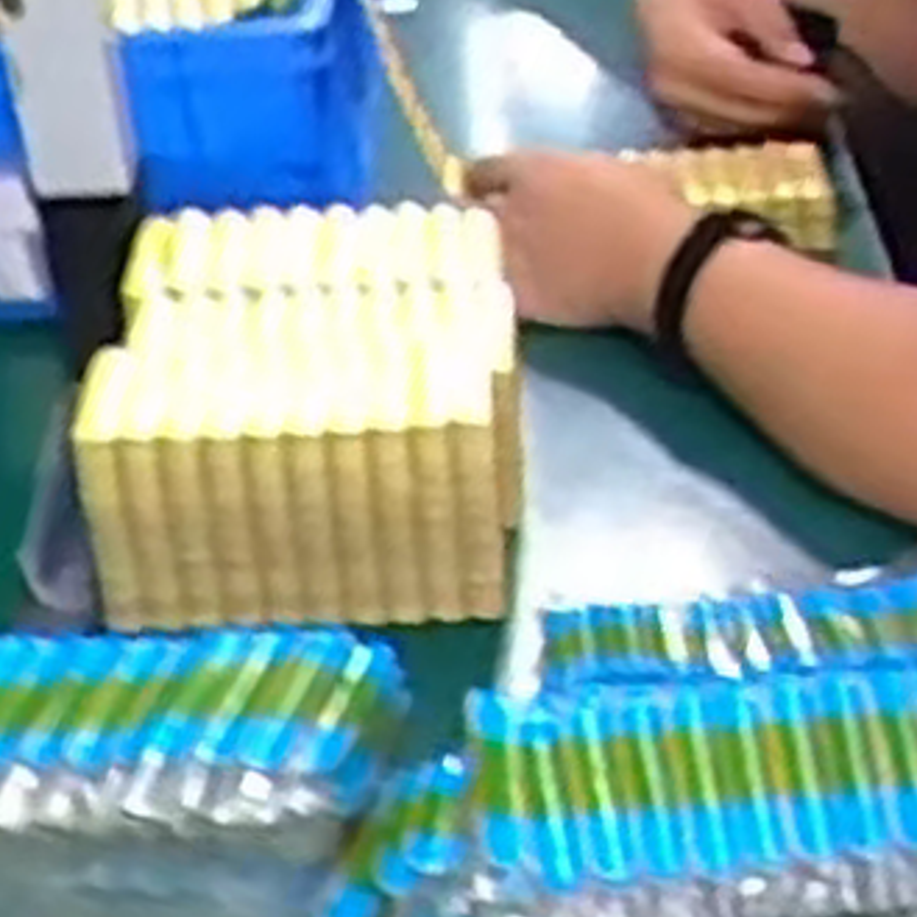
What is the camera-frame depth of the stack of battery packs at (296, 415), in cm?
88.9
